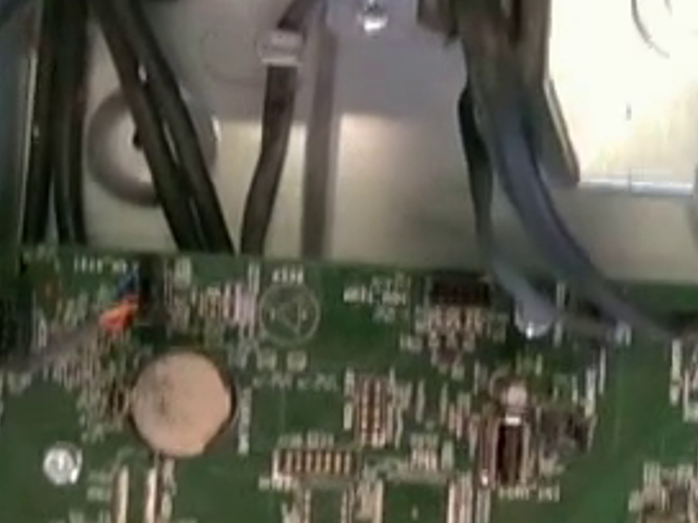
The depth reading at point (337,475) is 20.9 centimetres.
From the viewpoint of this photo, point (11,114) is 21.6 centimetres away.
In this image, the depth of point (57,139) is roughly 22.4 centimetres.
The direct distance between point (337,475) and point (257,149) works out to 7.3 centimetres.
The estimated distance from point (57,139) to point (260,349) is 6.5 centimetres.
